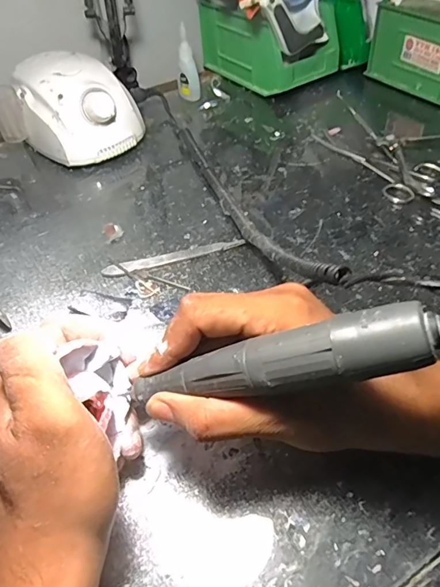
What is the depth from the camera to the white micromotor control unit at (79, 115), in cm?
49.4
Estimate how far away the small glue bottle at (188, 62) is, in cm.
56.2
